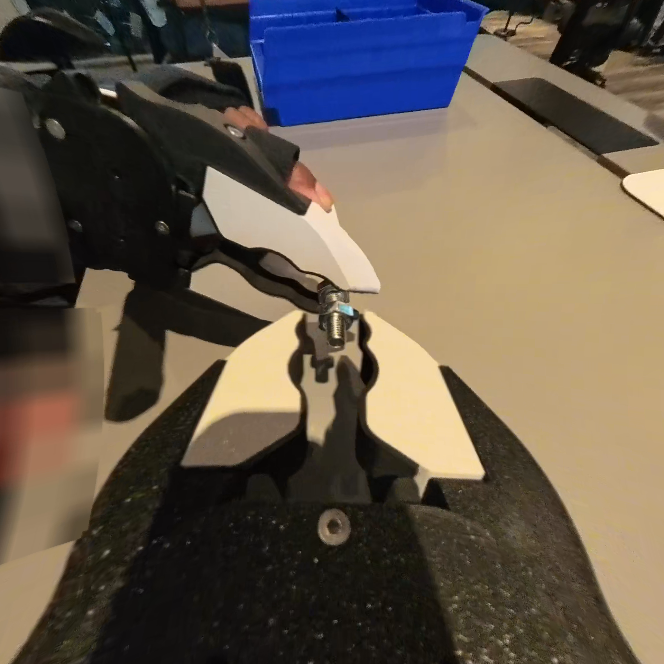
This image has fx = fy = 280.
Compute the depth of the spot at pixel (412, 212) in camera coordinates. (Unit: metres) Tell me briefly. 0.297 meters from the camera.
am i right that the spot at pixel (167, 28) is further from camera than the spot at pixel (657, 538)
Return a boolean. True
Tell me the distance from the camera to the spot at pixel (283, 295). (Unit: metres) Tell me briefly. That's 0.146 meters.
